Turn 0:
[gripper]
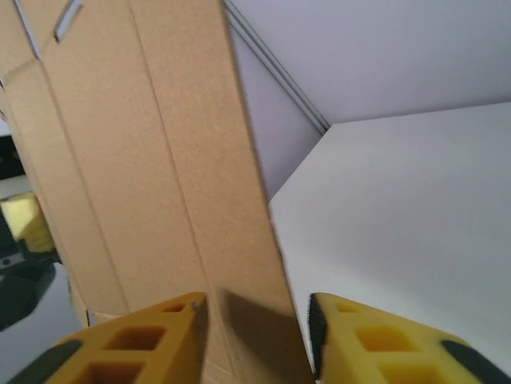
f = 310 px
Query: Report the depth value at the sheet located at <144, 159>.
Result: approximately 11.8 centimeters
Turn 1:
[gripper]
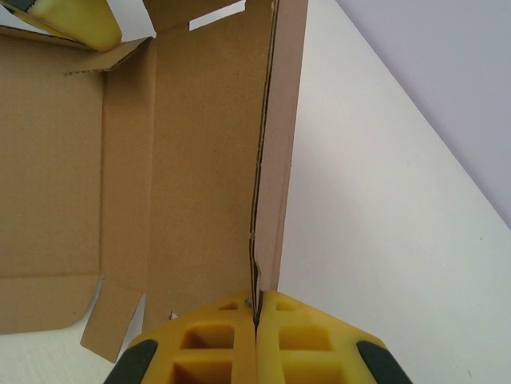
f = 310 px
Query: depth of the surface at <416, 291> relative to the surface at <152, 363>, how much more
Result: approximately 26.5 centimeters
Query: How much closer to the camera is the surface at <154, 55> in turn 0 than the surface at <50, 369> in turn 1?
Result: 8.5 centimeters
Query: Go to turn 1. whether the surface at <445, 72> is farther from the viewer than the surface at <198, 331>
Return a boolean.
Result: true
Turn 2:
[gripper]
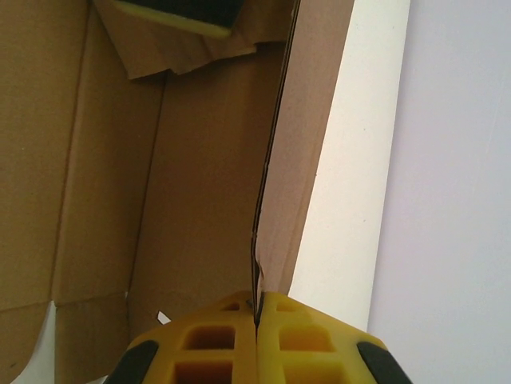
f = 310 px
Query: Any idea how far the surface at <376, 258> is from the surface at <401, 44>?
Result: approximately 33.5 centimeters
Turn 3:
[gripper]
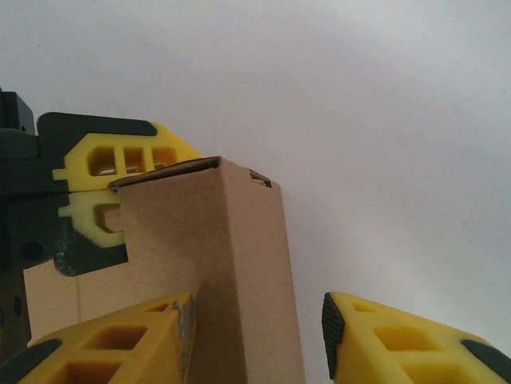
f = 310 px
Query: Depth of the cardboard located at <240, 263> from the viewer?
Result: approximately 10.2 centimeters
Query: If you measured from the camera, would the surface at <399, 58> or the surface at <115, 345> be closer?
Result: the surface at <115, 345>
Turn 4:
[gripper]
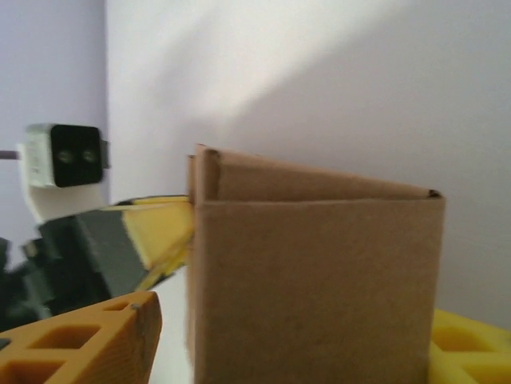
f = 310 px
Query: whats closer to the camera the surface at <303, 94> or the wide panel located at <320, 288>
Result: the wide panel located at <320, 288>
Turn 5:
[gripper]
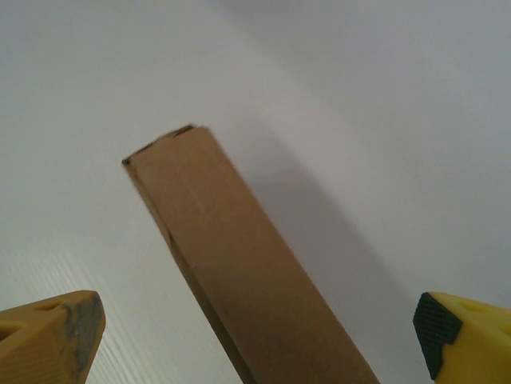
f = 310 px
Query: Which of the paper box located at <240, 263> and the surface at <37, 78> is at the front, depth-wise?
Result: the paper box located at <240, 263>
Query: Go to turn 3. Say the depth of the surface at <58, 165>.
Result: approximately 10.8 centimeters
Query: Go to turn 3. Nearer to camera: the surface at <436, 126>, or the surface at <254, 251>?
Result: the surface at <254, 251>
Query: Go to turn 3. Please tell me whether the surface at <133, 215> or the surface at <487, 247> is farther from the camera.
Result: the surface at <487, 247>
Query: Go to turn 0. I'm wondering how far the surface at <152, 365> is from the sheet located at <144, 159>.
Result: approximately 7.9 centimeters
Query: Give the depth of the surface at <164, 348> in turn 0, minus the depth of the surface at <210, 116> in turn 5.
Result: -21.2 centimeters
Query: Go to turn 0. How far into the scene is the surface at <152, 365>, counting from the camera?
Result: approximately 5.7 centimeters
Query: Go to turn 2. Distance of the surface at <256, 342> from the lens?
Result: approximately 6.4 centimeters
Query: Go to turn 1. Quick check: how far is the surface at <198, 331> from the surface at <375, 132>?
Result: approximately 39.7 centimeters
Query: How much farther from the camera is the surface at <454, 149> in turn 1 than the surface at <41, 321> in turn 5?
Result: 39.4 centimeters
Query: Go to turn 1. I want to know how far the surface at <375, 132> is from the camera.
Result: approximately 41.3 centimeters
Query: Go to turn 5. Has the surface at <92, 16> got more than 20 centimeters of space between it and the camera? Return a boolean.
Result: true
